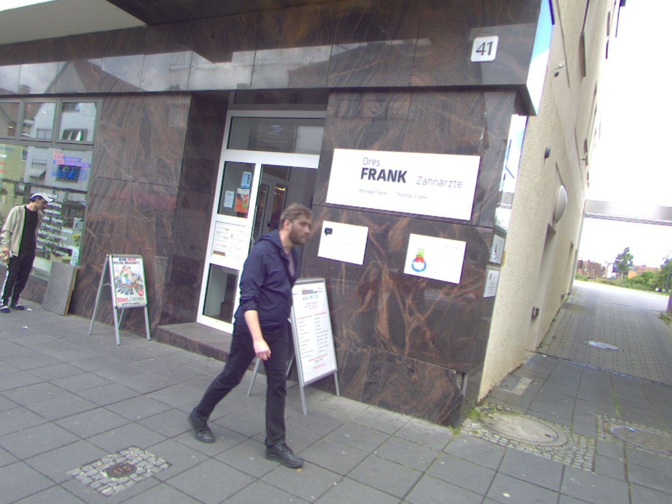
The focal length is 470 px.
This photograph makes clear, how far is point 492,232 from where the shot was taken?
3.93m

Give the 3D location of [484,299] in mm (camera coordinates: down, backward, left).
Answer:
(398, -4057, -1273)

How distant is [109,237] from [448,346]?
479 cm

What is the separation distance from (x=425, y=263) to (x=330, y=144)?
1.50 m

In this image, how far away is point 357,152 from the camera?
462 cm

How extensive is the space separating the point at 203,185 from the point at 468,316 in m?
3.80

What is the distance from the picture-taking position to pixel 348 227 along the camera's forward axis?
15.2ft

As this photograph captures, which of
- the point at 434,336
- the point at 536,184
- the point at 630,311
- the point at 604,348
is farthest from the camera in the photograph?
the point at 630,311

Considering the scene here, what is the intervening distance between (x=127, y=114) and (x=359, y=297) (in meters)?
4.23

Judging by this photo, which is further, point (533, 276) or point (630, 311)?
point (630, 311)

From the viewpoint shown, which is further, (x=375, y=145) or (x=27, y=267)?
(x=27, y=267)

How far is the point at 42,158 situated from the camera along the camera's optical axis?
40.8 feet

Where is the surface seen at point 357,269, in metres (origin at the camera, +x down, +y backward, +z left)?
(0.16, -4.56, -0.21)

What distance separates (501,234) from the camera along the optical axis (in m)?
4.19

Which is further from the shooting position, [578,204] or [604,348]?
[578,204]

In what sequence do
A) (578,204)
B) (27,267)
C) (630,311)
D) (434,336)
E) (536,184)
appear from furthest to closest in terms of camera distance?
(630,311), (578,204), (27,267), (536,184), (434,336)

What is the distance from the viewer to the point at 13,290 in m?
6.56

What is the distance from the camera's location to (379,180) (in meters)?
4.41

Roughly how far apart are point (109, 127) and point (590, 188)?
56.8 ft

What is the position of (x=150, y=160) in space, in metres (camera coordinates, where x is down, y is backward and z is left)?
(-1.14, -6.00, 2.42)

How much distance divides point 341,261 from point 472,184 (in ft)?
4.63

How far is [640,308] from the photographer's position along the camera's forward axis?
17033 mm

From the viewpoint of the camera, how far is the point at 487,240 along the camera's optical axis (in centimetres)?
394
